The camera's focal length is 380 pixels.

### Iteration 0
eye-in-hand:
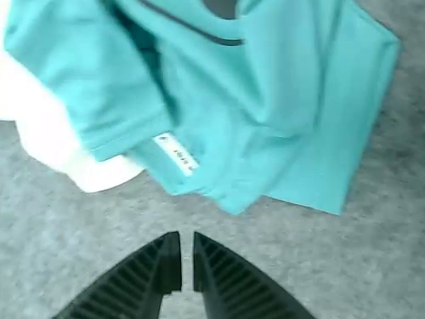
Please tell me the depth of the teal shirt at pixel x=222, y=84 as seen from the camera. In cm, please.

About 21.8 centimeters.


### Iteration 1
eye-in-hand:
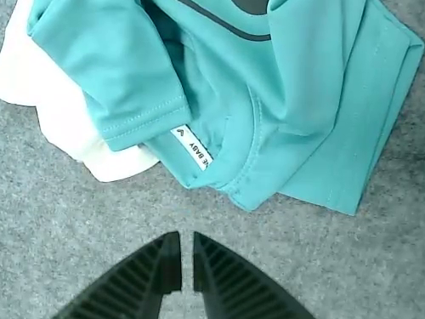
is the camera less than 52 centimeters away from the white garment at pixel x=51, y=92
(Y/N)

Y.

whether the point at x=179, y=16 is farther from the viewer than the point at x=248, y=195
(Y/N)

N.

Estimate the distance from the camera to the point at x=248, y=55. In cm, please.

About 21.7 centimeters.

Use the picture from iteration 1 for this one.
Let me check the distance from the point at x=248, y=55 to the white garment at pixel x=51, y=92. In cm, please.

About 12.4 centimeters.

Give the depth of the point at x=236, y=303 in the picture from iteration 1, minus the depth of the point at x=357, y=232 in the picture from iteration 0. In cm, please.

-14.3 centimeters.


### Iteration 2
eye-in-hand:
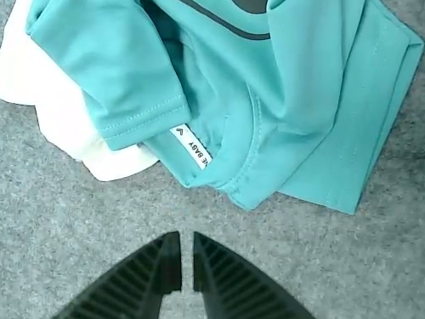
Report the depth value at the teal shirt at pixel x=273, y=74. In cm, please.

About 21.9 centimeters.


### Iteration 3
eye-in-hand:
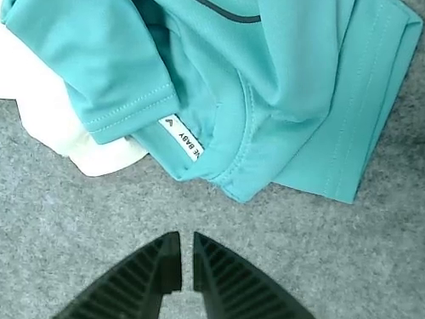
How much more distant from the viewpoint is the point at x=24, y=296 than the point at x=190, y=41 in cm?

About 6.4 centimeters.

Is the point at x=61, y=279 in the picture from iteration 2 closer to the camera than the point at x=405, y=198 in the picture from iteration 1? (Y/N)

N.

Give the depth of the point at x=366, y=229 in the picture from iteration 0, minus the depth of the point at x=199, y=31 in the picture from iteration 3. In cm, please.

3.6 centimeters.

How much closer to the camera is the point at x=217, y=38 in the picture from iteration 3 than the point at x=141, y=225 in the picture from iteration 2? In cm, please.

6.7 centimeters.

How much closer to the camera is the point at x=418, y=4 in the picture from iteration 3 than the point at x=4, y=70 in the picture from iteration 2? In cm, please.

5.1 centimeters.

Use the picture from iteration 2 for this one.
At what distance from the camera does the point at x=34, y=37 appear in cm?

About 21.4 centimeters.

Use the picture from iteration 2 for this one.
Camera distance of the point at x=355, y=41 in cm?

About 23.4 centimeters.

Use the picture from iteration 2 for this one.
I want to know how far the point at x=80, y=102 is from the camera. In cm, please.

About 23.9 centimeters.

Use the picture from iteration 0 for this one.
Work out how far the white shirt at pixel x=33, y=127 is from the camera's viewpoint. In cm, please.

About 24.1 centimeters.

